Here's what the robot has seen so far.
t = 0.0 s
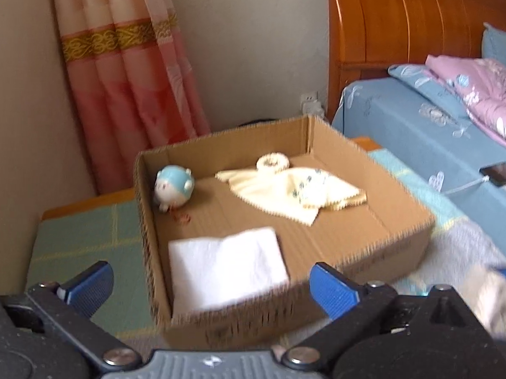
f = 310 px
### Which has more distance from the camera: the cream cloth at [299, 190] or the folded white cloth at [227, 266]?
cream cloth

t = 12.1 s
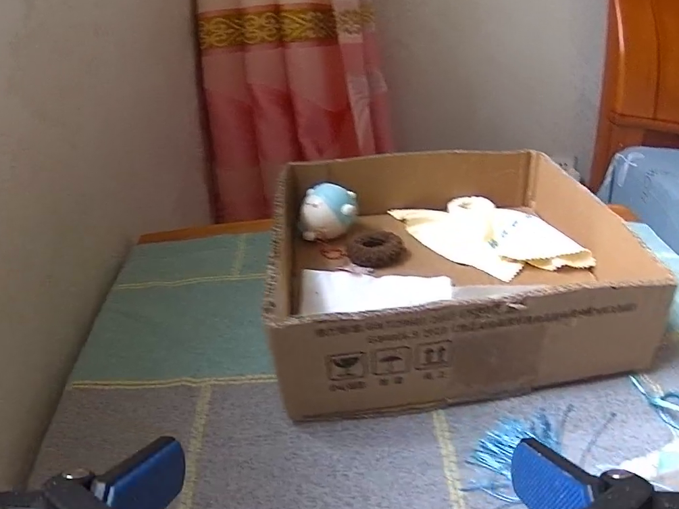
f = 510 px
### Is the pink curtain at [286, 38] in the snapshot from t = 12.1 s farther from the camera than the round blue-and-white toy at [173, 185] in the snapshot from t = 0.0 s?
Yes

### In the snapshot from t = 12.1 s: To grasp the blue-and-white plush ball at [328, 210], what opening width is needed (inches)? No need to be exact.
2

